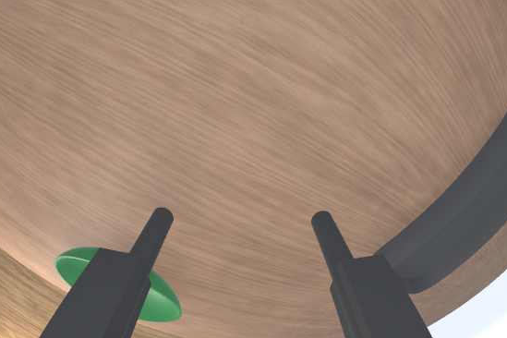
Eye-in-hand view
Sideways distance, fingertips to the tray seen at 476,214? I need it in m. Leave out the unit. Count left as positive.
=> -0.299
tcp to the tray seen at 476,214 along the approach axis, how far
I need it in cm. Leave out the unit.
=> 3.7
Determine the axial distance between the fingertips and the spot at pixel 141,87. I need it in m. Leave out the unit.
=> 0.010
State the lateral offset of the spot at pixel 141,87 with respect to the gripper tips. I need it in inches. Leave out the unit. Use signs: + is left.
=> +2.3
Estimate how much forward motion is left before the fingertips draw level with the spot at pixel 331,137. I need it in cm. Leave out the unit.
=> 1.7
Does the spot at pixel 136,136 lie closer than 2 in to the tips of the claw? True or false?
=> False.
